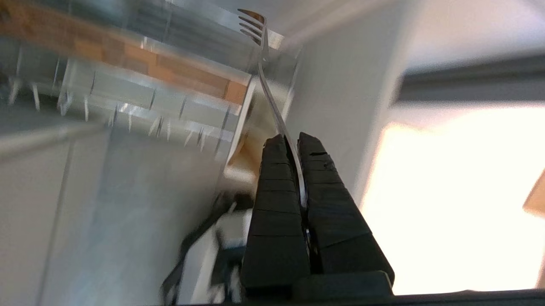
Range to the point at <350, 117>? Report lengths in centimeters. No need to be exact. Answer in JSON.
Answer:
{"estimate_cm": 36}
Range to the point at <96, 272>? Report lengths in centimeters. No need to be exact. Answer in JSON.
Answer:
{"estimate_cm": 95}
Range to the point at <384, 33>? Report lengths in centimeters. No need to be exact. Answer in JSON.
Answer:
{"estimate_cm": 34}
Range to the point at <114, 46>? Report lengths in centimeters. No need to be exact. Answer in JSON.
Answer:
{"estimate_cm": 47}
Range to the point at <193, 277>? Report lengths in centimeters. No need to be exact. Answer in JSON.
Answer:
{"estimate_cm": 82}
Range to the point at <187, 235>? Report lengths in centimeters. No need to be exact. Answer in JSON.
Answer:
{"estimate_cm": 102}
